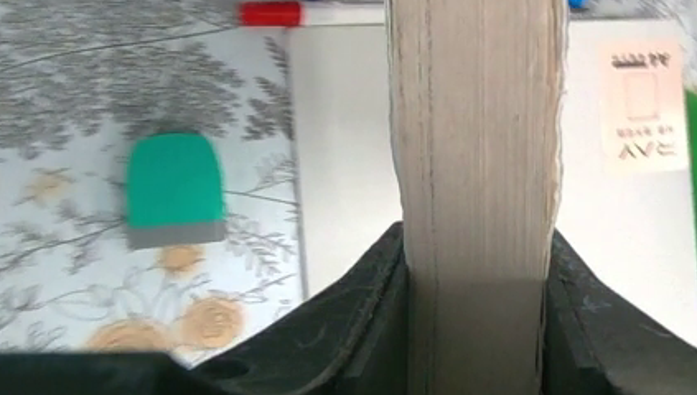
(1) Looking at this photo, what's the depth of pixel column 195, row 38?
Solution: 366mm
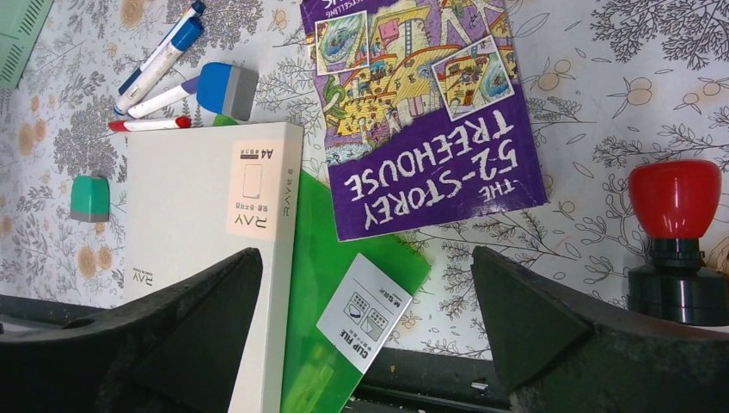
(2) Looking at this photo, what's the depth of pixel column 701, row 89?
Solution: 191mm
